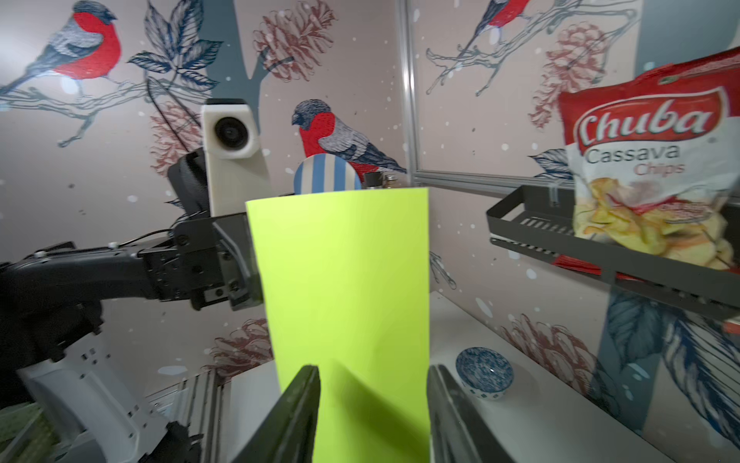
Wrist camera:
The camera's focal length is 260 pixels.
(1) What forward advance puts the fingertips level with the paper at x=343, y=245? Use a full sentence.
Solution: Projected onto the approach axis, the distance from the fingertips to the paper at x=343, y=245 comes to 0.017 m.
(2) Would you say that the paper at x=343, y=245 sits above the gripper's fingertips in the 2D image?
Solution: Yes.
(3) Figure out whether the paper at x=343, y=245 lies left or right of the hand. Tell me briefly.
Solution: The paper at x=343, y=245 is positioned to the gripper's left.
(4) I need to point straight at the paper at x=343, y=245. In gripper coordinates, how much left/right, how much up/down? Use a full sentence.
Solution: Move the gripper 0.011 m to the left and 0.042 m up.
